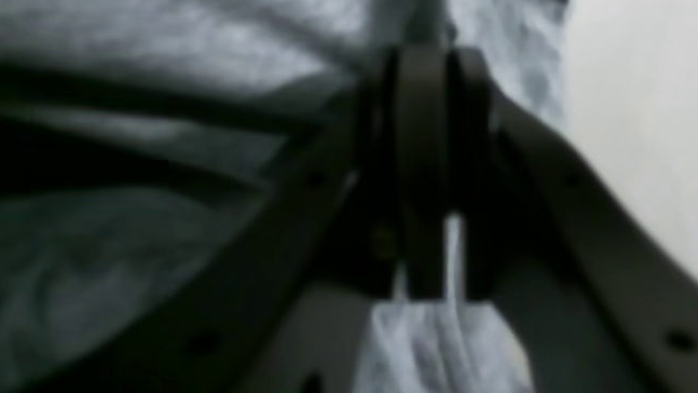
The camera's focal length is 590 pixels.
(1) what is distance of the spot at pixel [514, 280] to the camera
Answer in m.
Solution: About 0.092 m.
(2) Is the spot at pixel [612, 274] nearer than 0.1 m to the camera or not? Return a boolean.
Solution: True
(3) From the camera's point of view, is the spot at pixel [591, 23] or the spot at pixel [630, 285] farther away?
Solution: The spot at pixel [591, 23].
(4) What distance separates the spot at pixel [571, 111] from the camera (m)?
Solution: About 0.202 m.
